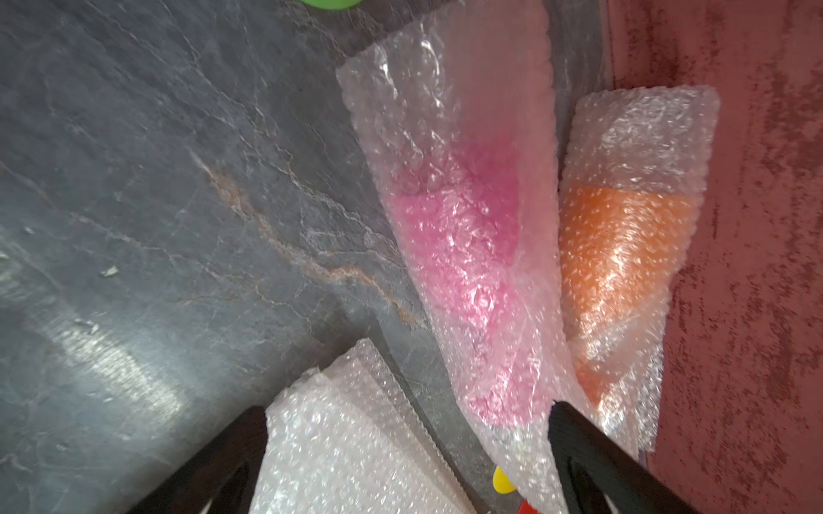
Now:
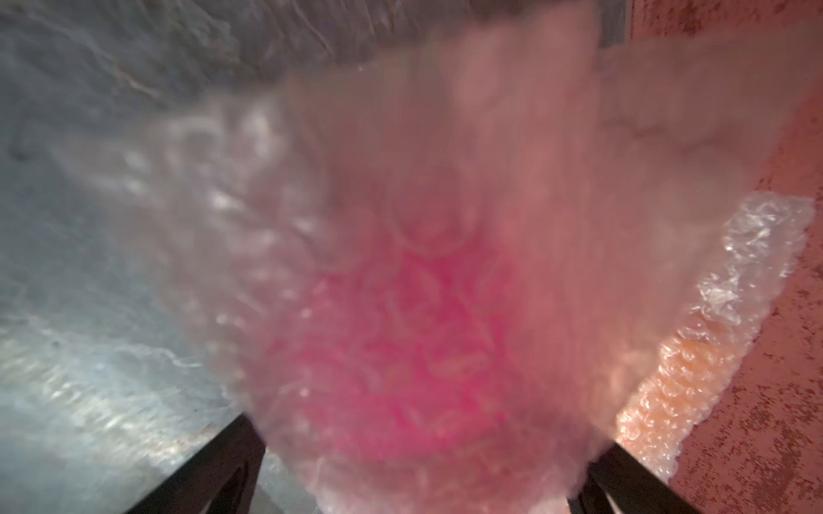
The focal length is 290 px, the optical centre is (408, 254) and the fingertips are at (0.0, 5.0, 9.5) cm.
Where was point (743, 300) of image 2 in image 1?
[683, 158]
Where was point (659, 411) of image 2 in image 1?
[642, 250]
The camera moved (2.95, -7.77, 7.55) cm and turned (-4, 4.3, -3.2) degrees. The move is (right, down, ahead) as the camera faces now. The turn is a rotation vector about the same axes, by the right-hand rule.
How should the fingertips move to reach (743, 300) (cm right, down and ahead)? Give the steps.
Match in image 1: (683, 158)
Lens distortion: small
With the camera's turn undone = (683, 158) rotated by (4, -4.3, 3.2) degrees = (655, 157)
Shift in y = 157 − 300 = -143 px
Pixels from centre = 157 − 254 = -97 px
Depth = (focal length × move down − pixels from centre × move ahead) ÷ shift = (290 × (-7.77) − (-97) × 7.55) ÷ (-143) = (-2253.3 − (-732.35)) ÷ (-143) = -1520.95 ÷ (-143) = 10.6 cm
Right of the camera = (x − centre x) × depth ÷ focal length = (743 − 408) × 10.6 ÷ 290 = 12.2 cm
Down from the camera = (y − centre y) × depth ÷ focal length = (300 − 254) × 10.6 ÷ 290 = 1.7 cm
Offset = (right, down, depth) − fingertips = (12.2, 1.7, 10.6) − (0.0, 5.0, 9.5) = (12.2, -3.3, 1.1) cm
Would closing now pinch that exact spot? no
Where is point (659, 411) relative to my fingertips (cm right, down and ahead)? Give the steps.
Match in image 1: (642, 250)
Lens distortion: small
With the camera's turn undone = (642, 250) rotated by (4, -4.3, 3.2) degrees = (609, 242)
Shift in y = 242 − 411 = -169 px
Pixels from centre = 242 − 254 = -12 px
Depth = (focal length × move down − pixels from centre × move ahead) ÷ shift = (290 × (-7.77) − (-12) × 7.55) ÷ (-169) = (-2253.3 − (-90.6)) ÷ (-169) = -2162.7 ÷ (-169) = 12.8 cm
Right of the camera ≈ 11.2 cm
Down from the camera ≈ 6.5 cm
Offset = (right, down, depth) − fingertips = (11.2, 6.5, 12.8) − (0.0, 5.0, 9.5) = (11.2, 1.5, 3.3) cm
Would closing now pinch that exact spot? no
